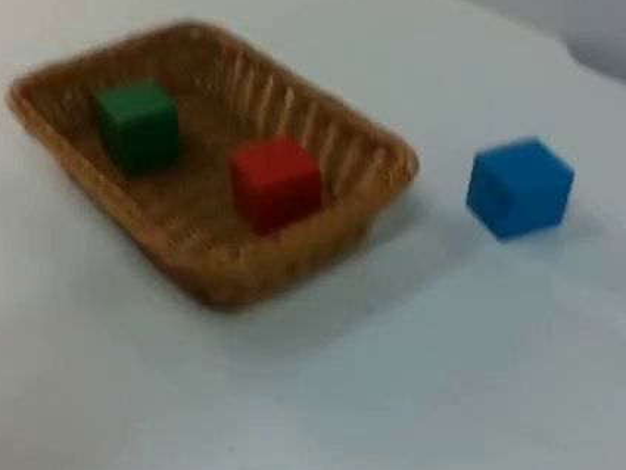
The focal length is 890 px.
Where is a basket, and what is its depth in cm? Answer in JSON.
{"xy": [220, 285], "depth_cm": 56.2}
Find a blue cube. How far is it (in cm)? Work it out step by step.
Location: (519, 186)
Opposite edges: (466, 204), (573, 172)
Apparent span = sqrt((573 - 466)^2 + (204 - 172)^2) = 112 px
Real span: about 7.7 cm
Depth = focal length * real span / apparent span = 890 * 7.7 / 112 = 61.2 cm
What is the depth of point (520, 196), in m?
0.606
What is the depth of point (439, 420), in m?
0.527
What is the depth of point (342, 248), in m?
0.621
